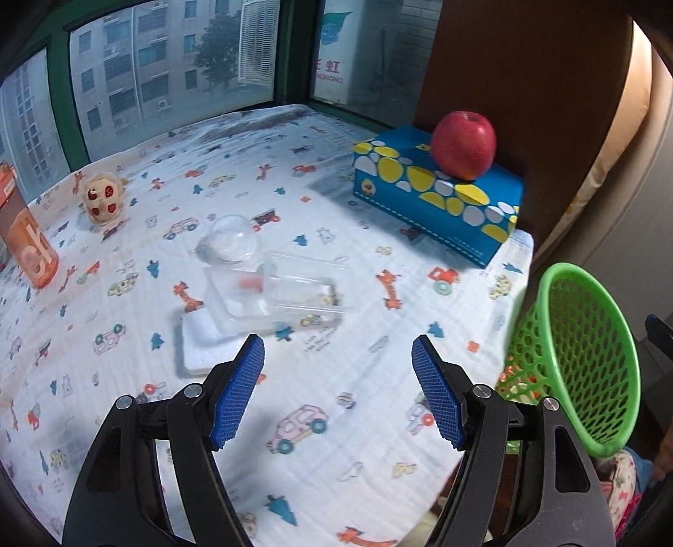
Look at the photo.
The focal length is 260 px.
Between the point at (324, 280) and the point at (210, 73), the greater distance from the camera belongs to the point at (210, 73).
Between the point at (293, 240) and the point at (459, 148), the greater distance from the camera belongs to the point at (293, 240).
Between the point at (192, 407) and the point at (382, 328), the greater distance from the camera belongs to the point at (382, 328).
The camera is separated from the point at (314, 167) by 422 mm.
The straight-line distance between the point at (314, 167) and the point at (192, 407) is 423 mm.
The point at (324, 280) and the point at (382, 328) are 79 mm apart.
